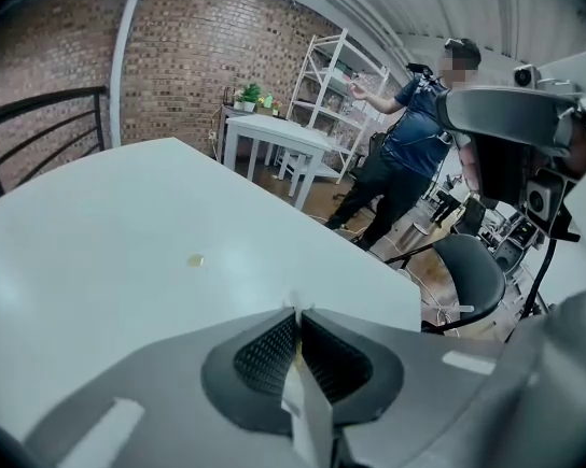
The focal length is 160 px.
> what depth is point column 262, row 195 at
I need it in millimeters. Leave out the unit.
228
> If I'm looking through this camera, how far away is point column 170, row 284 in millimeters? Leave out the unit.
104
> Could you work out the distance between point column 303, row 192 and point column 434, row 201 in millimeters? Leave out the unit.
5541
